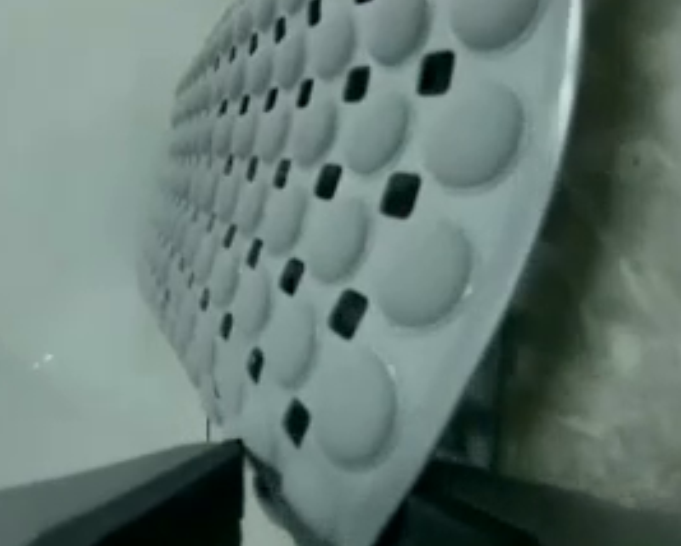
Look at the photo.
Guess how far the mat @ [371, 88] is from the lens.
9.4 cm.

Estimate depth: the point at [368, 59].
Depth: 9.4 cm.

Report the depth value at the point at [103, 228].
Around 35.5 cm.

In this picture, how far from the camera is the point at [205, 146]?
It's roughly 16.6 cm from the lens.

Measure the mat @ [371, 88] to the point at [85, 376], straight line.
I get 40.0 cm.

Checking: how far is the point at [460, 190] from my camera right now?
It's about 7.3 cm away.

